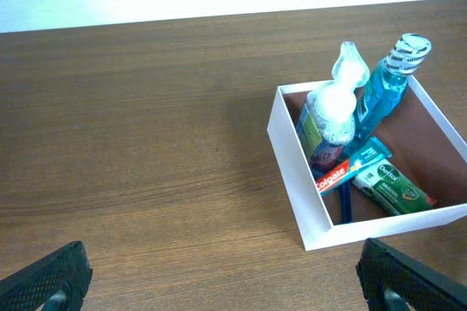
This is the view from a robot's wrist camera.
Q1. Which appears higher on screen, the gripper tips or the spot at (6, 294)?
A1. the gripper tips

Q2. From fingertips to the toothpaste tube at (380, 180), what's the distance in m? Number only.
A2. 0.336

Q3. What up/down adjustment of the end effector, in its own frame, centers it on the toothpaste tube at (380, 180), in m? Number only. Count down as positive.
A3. 0.117

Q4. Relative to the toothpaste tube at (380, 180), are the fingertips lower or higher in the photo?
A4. lower

